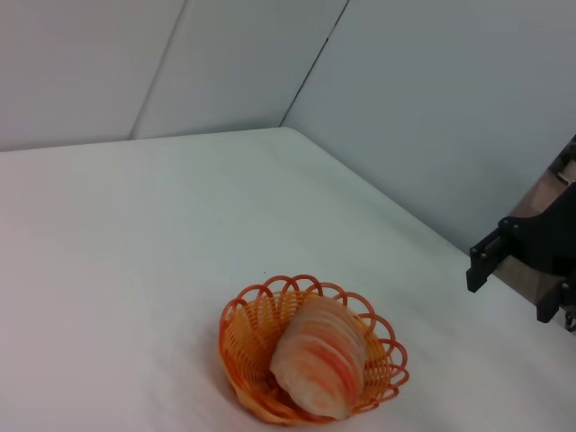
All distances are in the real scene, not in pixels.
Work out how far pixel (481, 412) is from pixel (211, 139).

About 46.2 cm

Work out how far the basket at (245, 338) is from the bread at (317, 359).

About 6.5 cm

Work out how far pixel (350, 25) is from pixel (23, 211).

About 65.7 cm

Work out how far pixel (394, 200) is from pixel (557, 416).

About 43.8 cm

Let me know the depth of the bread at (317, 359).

About 36.9 cm

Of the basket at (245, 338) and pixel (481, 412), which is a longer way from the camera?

Pixel (481, 412)

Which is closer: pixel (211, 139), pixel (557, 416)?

Pixel (557, 416)

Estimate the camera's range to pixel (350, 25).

About 91.7 cm

